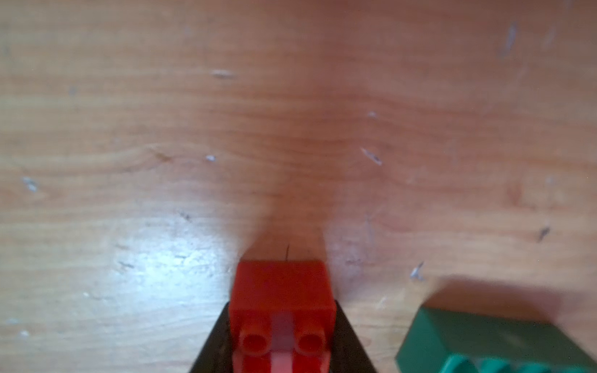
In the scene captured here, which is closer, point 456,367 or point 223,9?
point 223,9

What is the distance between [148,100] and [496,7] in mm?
100

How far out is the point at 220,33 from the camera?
0.208 feet

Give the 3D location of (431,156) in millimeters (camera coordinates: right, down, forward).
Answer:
(43, -9, 82)

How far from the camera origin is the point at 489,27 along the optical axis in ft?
0.229

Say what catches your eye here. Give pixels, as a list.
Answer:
- small red brick (283, 290)

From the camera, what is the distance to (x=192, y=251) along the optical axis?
0.287 feet

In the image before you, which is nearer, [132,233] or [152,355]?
[132,233]

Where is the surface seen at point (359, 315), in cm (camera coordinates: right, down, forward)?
(2.5, 5.0, 10.6)

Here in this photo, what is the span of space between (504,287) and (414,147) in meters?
0.072

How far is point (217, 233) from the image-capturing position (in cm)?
8.6

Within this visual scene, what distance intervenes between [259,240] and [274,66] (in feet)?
0.178

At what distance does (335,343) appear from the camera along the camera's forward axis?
0.265 feet

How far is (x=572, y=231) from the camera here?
0.099m

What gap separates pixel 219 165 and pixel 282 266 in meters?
0.040

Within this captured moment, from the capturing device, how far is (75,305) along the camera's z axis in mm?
92

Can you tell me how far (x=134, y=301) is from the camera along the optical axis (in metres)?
0.093

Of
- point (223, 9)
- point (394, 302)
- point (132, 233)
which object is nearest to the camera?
point (223, 9)
